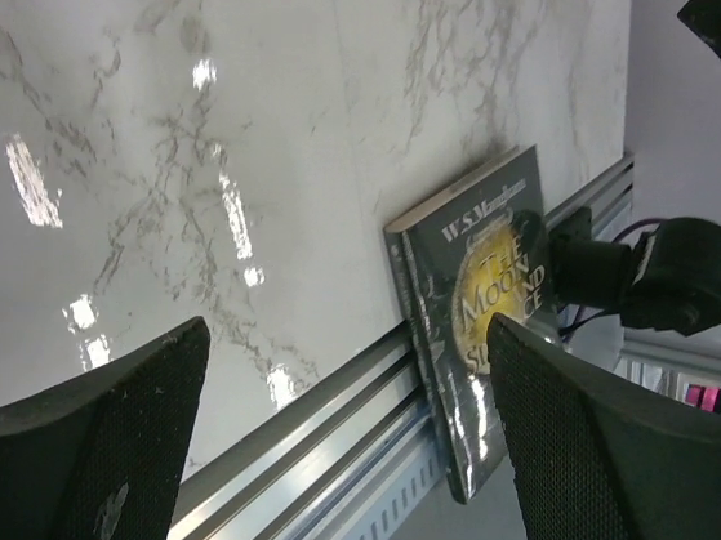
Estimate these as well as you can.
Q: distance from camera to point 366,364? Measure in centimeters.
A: It's roughly 29.4 cm from the lens.
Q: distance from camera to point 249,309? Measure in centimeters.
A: I'd estimate 22.1 cm.
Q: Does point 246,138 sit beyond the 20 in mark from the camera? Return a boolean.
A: false
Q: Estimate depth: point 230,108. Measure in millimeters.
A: That's 198 mm.
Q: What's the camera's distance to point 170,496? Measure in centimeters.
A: Around 11.8 cm.
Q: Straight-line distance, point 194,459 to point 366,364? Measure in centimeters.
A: I'd say 11.4 cm.
